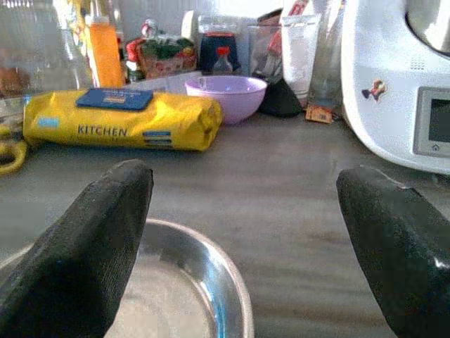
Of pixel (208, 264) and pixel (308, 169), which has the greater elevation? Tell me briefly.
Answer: It's pixel (208, 264).
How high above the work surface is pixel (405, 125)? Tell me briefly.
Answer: Its height is 58 mm.
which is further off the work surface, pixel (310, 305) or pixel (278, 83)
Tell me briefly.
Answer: Pixel (278, 83) is higher.
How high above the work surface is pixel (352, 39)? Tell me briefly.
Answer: Its height is 140 mm.
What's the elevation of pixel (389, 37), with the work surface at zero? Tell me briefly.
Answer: It's 143 mm up.
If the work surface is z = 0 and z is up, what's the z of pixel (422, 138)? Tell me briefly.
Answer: It's 48 mm up.
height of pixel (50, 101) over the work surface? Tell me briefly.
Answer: Its height is 63 mm.
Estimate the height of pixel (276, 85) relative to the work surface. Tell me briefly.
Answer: It's 52 mm up.
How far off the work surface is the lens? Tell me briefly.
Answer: The camera is at 169 mm.
